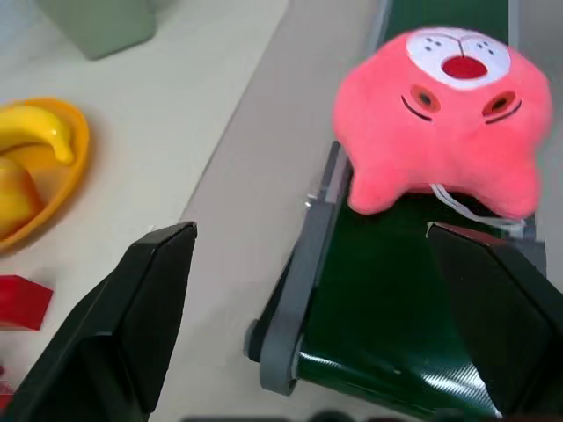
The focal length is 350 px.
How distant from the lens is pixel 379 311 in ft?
0.509

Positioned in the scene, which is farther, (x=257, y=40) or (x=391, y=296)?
(x=257, y=40)

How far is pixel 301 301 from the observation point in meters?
0.159

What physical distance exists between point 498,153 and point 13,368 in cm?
32.2

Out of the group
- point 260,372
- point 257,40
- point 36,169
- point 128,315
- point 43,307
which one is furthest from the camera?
point 257,40

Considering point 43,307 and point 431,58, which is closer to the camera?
point 431,58

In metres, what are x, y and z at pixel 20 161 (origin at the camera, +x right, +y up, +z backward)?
(-0.255, 0.051, -0.337)

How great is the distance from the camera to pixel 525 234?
0.541 feet

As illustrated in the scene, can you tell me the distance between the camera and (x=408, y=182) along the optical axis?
0.161m

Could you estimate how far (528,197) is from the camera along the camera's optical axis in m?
0.147

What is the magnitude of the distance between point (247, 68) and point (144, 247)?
336 millimetres

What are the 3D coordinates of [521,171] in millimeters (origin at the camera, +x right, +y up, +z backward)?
(104, 18, -148)

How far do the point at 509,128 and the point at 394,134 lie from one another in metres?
0.048

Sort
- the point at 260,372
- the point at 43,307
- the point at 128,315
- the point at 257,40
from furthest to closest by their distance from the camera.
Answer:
the point at 257,40 → the point at 43,307 → the point at 260,372 → the point at 128,315

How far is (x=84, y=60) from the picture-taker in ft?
1.427

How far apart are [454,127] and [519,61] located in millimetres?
46

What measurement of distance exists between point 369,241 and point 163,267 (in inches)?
4.72

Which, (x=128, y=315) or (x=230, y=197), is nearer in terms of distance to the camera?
(x=128, y=315)

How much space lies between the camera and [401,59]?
0.530ft

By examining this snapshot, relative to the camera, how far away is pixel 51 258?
11.12 inches

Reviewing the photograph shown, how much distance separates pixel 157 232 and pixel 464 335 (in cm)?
8.0

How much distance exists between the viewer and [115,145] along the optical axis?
0.340 m

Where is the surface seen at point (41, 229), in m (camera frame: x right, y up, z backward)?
(-0.208, -0.014, -0.299)
